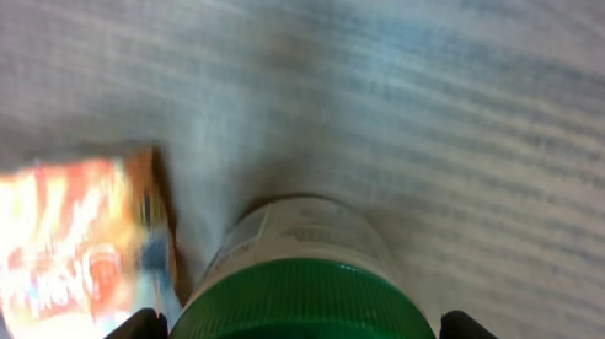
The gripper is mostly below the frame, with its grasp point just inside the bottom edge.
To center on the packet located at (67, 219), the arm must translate left.
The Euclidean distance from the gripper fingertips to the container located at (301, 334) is 0.033 meters.
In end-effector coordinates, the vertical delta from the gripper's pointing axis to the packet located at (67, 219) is 0.014 meters up.
